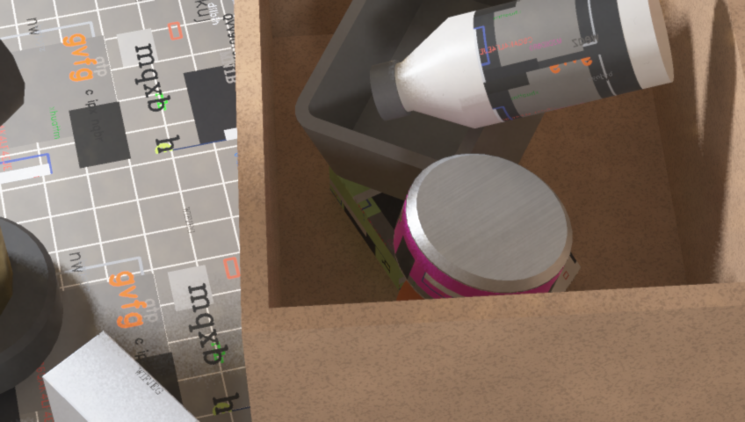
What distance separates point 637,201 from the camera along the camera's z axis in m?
1.229

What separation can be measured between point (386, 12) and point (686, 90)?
0.575ft

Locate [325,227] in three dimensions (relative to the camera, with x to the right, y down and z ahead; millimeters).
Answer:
(-28, 10, 1221)

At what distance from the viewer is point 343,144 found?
3.646 ft

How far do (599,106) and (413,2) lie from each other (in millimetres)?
154

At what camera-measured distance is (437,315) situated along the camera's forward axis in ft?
3.024

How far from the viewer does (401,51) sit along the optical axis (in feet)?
3.901

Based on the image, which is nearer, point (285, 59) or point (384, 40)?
point (384, 40)

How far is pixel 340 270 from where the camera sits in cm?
120.2

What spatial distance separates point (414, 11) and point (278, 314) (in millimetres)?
323

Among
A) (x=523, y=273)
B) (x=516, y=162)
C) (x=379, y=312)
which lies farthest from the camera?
(x=516, y=162)

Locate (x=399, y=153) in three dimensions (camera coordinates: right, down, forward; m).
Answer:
(0.014, -0.031, 1.092)

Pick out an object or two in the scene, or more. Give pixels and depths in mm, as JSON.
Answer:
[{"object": "bottle", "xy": [527, 61], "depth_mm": 1029}]

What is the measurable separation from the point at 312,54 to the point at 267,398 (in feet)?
1.272

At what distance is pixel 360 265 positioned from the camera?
3.951 ft

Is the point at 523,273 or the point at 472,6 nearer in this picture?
the point at 523,273

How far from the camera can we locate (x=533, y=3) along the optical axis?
3.411 feet

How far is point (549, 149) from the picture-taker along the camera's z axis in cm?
125.4
